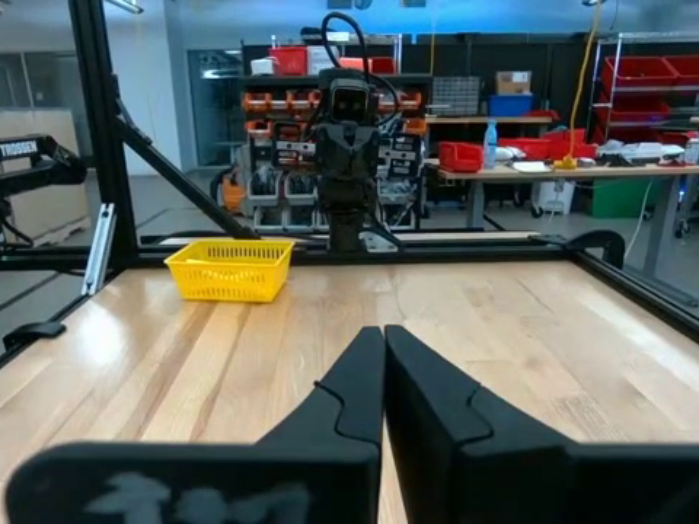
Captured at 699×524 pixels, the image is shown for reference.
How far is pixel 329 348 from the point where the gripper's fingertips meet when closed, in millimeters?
395

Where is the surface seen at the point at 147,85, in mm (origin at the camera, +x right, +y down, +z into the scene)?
(-2167, -1898, 4932)

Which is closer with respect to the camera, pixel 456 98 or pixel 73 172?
pixel 73 172

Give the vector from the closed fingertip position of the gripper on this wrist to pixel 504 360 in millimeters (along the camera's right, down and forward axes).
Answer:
(148, 80, 364)

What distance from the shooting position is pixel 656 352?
0.48 m

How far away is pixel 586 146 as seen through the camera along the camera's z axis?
2.54 meters

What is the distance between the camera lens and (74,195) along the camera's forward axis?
3923 millimetres

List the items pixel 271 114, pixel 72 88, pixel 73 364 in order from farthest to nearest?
pixel 72 88 > pixel 271 114 > pixel 73 364

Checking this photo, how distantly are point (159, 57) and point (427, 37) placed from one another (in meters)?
2.79

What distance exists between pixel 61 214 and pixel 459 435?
14.712ft

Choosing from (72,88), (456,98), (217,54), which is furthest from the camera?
(217,54)

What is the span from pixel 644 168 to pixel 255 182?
6.729ft

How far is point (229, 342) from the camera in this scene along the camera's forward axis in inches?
20.09

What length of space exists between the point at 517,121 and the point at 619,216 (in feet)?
4.11

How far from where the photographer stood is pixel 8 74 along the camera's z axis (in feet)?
14.19

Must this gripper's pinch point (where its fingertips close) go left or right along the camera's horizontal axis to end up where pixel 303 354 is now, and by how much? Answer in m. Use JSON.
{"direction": "left", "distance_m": 0.055}

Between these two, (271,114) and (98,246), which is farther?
(271,114)

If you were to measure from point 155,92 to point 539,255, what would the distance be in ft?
16.92

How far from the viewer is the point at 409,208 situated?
2.48 meters

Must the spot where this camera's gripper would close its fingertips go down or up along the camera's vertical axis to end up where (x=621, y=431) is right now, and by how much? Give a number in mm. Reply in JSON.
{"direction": "down", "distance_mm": 113}

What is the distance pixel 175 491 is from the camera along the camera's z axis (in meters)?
0.03

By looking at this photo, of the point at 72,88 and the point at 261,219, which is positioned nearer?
the point at 261,219

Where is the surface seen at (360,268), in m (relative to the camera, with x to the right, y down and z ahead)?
(0.017, 0.010, 0.743)

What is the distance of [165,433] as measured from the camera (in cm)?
36.4

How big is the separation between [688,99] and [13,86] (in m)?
6.17

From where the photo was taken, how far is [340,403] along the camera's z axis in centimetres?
6.7

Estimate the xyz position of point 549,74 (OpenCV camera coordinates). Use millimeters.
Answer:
(1955, -1831, 4616)
